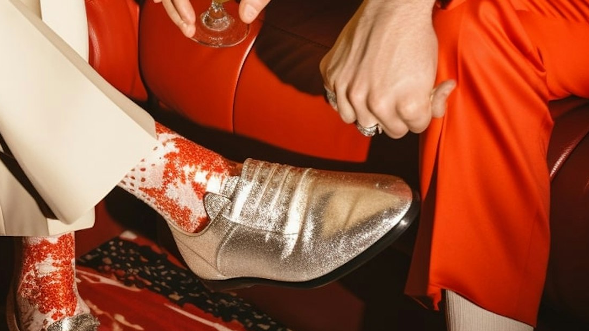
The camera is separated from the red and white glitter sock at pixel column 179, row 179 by 86 cm.
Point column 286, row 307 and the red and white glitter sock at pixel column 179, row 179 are 25 cm apart.
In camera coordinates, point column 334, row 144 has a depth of 88 cm.
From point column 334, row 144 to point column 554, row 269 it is 23 cm.
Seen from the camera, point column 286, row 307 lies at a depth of 102 cm.
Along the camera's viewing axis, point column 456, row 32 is 74 cm out.
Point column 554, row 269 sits 76 cm from the camera.
